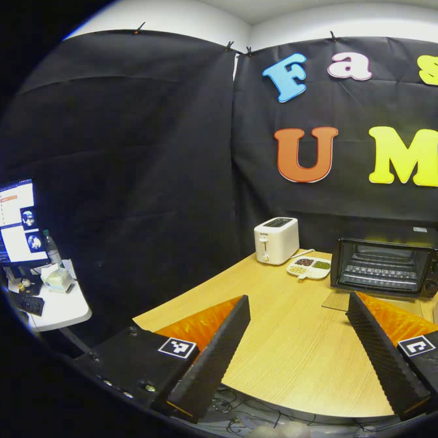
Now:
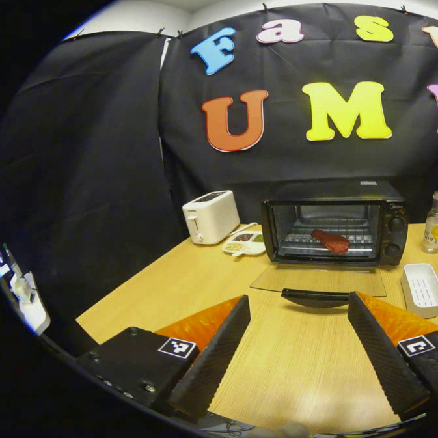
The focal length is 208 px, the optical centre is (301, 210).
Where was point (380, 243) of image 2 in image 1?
[423, 280]
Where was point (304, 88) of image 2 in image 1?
[370, 131]
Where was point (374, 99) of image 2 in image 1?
[432, 148]
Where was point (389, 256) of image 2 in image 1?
[428, 290]
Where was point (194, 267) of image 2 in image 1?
[260, 283]
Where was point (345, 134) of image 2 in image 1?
[403, 180]
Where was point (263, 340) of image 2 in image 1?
[326, 348]
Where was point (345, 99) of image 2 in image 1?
[407, 145]
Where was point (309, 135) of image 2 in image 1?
[371, 178]
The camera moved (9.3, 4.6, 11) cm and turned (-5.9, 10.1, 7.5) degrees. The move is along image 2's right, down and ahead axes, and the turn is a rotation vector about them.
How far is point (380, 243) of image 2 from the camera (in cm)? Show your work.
Match in image 1: (423, 280)
Lens distortion: too large to triangulate
Estimated depth: about 43.5 cm
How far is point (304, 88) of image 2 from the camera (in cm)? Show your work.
Match in image 1: (370, 131)
Lens distortion: too large to triangulate
Estimated depth: about 69.8 cm
